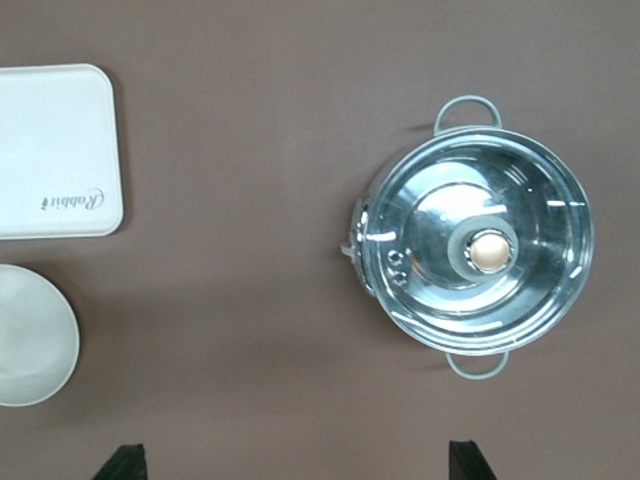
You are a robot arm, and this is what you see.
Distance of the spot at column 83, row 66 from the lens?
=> About 67.3 centimetres
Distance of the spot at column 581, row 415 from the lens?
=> About 67.9 centimetres
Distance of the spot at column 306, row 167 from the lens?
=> About 67.2 centimetres
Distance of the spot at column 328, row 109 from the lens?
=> About 66.3 centimetres
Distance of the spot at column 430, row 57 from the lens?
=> About 64.9 centimetres
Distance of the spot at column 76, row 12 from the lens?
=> About 67.2 centimetres
